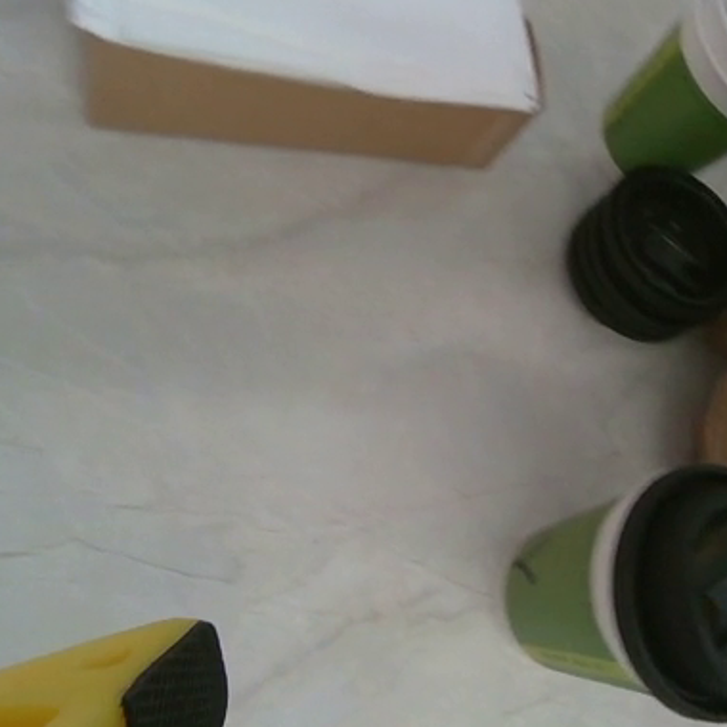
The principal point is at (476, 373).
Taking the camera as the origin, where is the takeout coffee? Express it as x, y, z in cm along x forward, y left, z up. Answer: (26.9, -4.0, -7.8)
